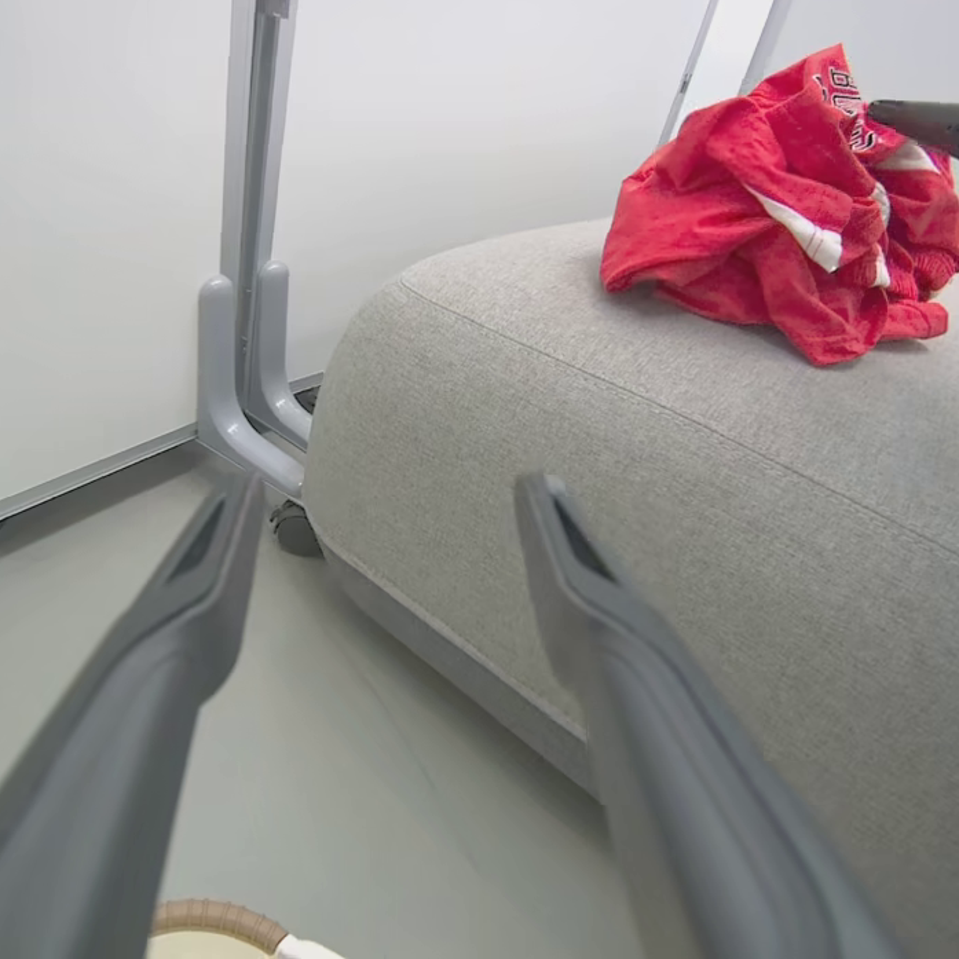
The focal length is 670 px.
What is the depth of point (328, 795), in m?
0.496
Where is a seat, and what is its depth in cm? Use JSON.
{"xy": [769, 546], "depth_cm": 32.9}
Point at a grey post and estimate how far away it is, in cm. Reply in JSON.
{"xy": [253, 245], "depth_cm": 68.6}
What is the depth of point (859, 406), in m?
0.357
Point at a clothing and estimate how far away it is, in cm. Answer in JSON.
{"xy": [769, 216], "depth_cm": 37.4}
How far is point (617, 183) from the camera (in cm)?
136.8
